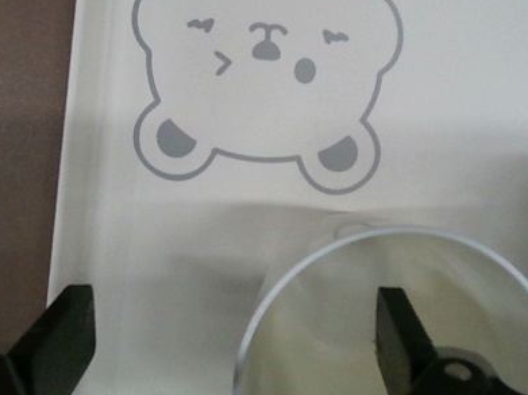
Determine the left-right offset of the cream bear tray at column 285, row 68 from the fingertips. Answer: right 1.7 cm
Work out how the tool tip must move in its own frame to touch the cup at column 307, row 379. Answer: right 2.4 cm, down 3.0 cm, forward 1.7 cm
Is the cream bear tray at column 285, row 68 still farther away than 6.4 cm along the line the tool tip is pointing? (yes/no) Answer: no
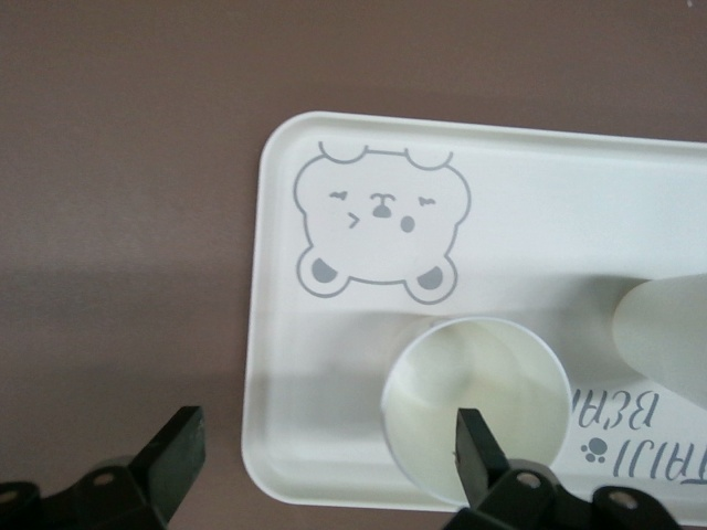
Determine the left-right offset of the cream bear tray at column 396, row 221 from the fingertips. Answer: right 3.3 cm
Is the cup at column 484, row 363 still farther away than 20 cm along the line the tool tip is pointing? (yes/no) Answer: no
